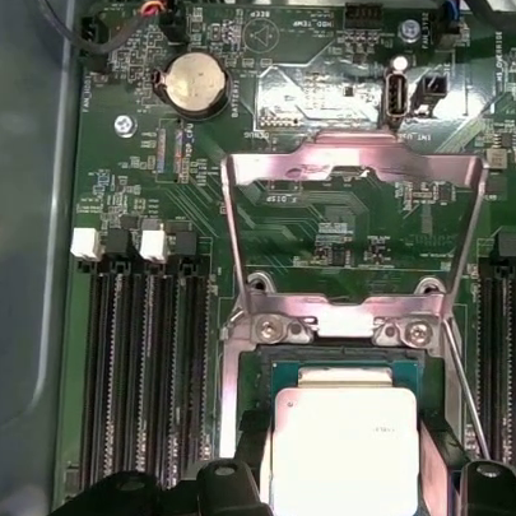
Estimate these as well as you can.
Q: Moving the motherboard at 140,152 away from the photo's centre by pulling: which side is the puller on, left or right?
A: left
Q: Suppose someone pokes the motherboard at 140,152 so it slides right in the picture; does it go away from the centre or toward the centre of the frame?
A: toward the centre
